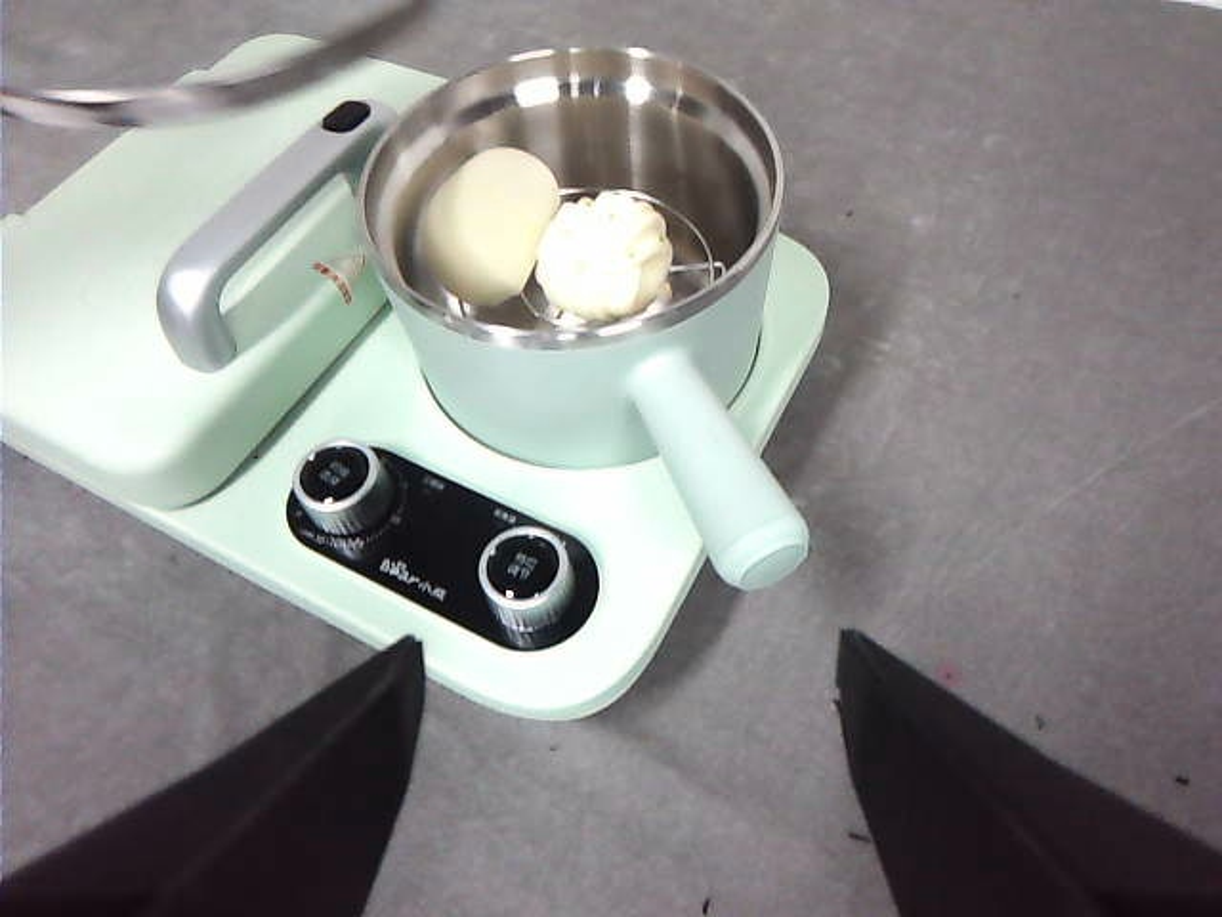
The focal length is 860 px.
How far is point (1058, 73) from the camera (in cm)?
55.8
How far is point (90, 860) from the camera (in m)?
0.071
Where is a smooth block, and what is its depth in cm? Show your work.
Position in the image: (487, 224)
Opposite edges: (440, 279), (549, 170)
Size in the image = sqrt((549 - 440)**2 + (279 - 170)**2) = 154 px
True size ~ 6.4 cm
Distance from the camera = focal length * true size / size in the image = 860 * 6.4 / 154 = 35.7 cm
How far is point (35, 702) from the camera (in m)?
0.366
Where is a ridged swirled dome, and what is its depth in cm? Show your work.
Position in the image: (606, 255)
Opposite edges: (537, 257), (673, 257)
Size in the image = 673 - 537 = 136 px
True size ~ 5.4 cm
Distance from the camera = focal length * true size / size in the image = 860 * 5.4 / 136 = 34.1 cm
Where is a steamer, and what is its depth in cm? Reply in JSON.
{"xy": [575, 373], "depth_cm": 29.5}
